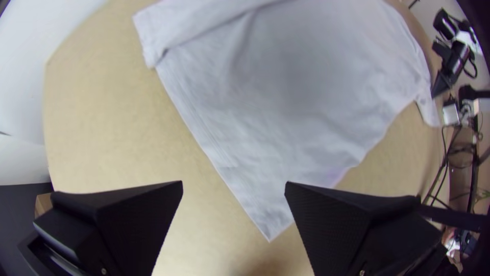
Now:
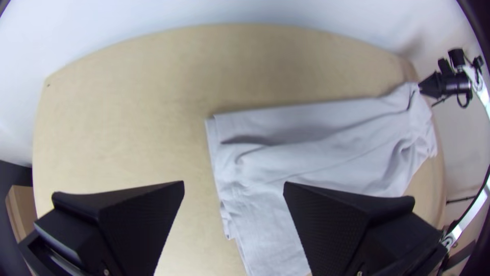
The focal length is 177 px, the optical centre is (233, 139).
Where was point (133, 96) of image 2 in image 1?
[104, 27]
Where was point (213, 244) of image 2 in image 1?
[154, 72]
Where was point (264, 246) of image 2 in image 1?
[193, 60]
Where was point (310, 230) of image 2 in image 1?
on the gripper
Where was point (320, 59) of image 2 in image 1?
out of view
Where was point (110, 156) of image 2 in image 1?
[92, 59]
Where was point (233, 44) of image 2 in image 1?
out of view
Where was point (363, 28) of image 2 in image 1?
out of view
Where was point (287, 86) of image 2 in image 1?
out of view
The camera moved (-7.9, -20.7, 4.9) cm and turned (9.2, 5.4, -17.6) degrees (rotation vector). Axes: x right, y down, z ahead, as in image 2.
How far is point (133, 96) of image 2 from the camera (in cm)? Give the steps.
Match in image 1: (104, 27)
Lens distortion: too large to triangulate
Depth by eye ≈ 20.0 cm
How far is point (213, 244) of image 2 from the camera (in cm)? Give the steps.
Match in image 1: (154, 72)
Lens distortion: too large to triangulate
Depth by eye ≈ 17.0 cm
